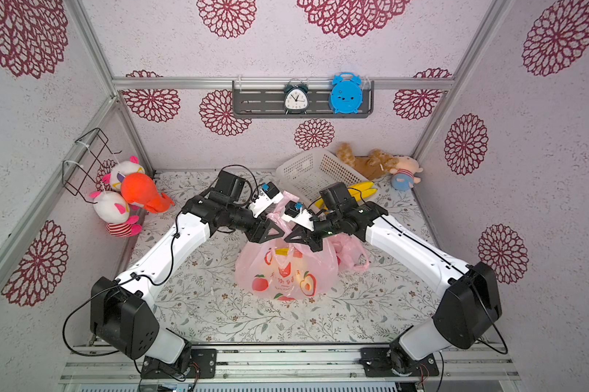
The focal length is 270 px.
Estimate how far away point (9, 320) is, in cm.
59.5
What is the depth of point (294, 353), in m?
0.79
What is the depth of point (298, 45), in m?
0.87
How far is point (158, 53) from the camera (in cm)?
88.7
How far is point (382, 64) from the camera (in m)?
0.92
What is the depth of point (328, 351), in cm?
78.7
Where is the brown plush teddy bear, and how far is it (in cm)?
(378, 161), 108.4 cm
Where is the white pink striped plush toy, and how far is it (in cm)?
(110, 207), 83.9 cm
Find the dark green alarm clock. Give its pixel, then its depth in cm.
(296, 99), 91.8 cm
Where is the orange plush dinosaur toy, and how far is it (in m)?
(134, 188), 0.909 m
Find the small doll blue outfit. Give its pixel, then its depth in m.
(403, 179), 1.125 m
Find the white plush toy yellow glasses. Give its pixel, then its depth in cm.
(120, 169), 94.7 cm
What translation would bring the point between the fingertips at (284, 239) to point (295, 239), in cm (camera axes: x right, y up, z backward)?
3.0, 0.2, 1.1
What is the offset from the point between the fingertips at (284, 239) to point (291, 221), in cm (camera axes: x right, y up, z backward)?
1.2, 5.9, 8.2
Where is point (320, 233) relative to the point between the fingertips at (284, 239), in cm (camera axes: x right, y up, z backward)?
8.7, 2.9, 7.8
